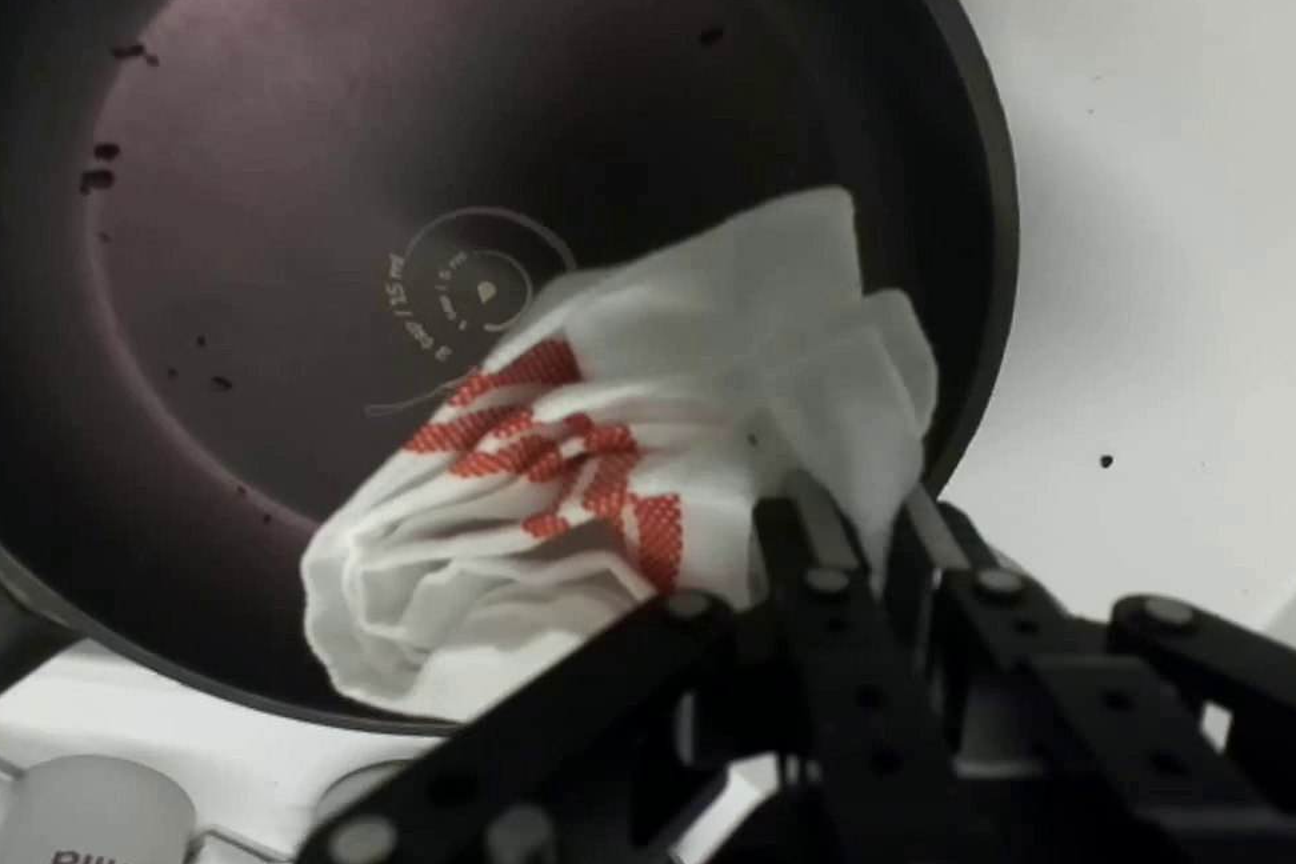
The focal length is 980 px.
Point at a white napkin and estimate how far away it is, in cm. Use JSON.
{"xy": [696, 371], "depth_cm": 16.8}
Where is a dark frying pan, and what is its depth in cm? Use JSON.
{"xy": [180, 151], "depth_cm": 27.9}
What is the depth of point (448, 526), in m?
0.17
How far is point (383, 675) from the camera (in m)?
0.17
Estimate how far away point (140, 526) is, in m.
0.32
